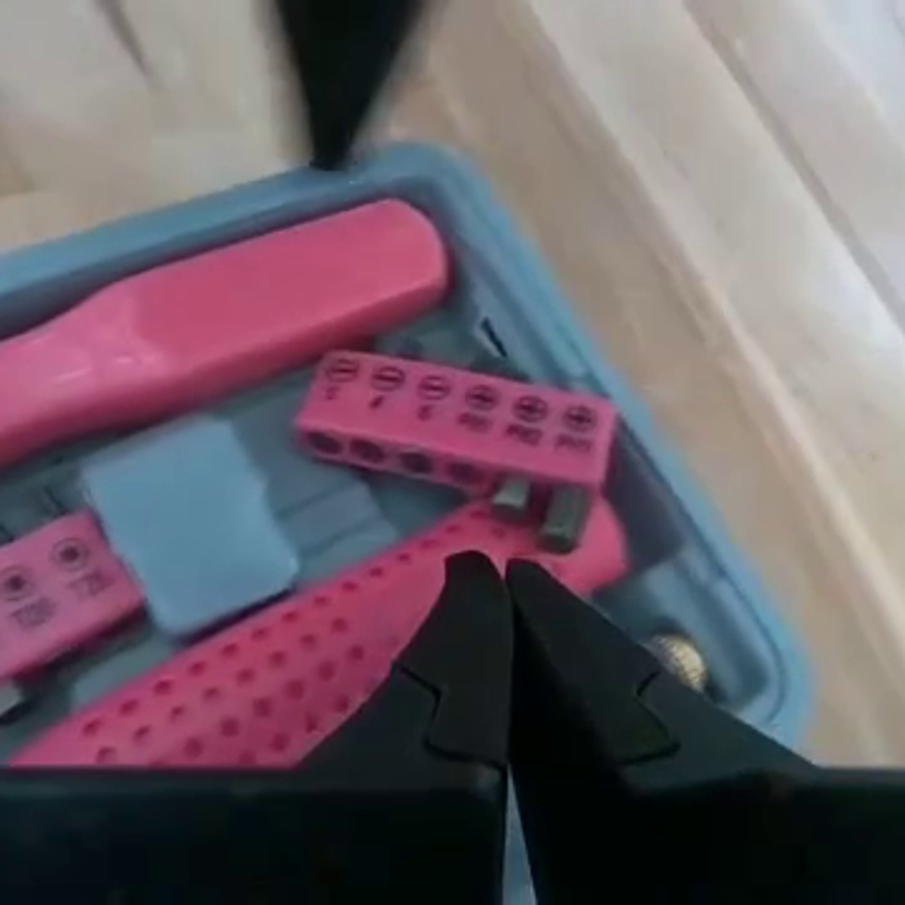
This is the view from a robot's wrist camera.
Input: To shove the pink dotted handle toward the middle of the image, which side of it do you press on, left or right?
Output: Left
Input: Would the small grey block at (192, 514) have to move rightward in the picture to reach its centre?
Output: Yes
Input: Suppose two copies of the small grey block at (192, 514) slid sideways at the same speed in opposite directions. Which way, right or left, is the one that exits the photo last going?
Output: Right
